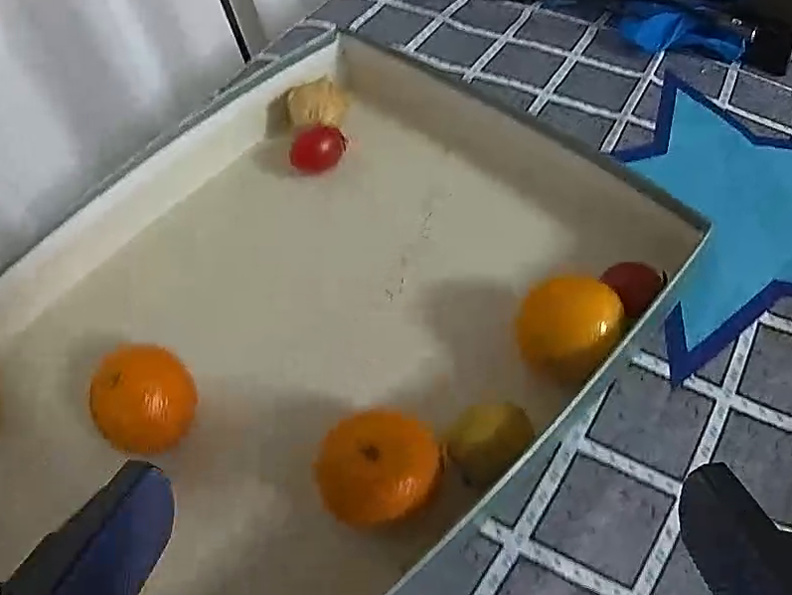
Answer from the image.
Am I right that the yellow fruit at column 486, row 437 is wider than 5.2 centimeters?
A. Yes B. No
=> B.
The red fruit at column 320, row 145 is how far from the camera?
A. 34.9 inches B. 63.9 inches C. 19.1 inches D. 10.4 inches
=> D.
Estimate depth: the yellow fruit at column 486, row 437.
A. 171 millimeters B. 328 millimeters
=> A.
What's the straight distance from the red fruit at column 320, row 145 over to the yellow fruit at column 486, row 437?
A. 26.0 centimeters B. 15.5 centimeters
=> B.
